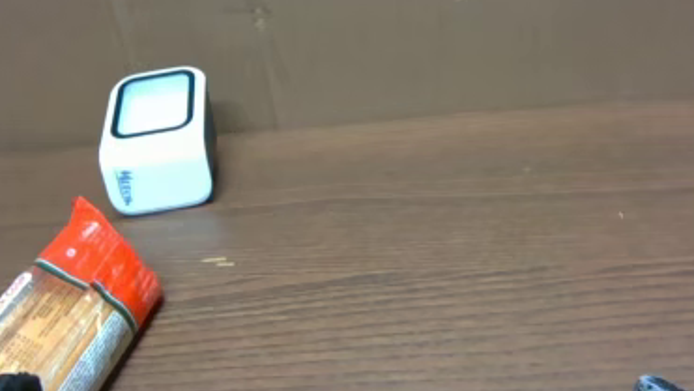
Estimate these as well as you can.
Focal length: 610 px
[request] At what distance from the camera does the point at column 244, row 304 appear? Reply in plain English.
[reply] The distance between the lens and the point at column 244, row 304 is 396 millimeters.
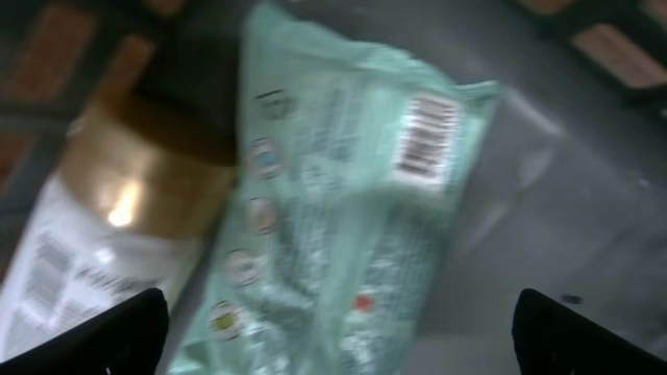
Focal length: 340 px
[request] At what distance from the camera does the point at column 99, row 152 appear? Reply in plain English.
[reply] The distance between the lens and the point at column 99, row 152 is 97 millimeters.
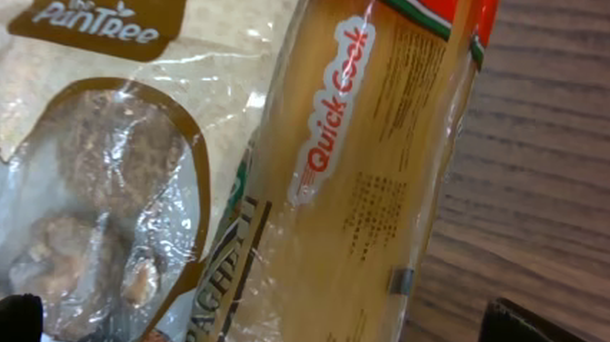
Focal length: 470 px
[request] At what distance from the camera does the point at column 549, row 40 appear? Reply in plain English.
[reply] The distance between the lens and the point at column 549, row 40 is 181 millimeters.
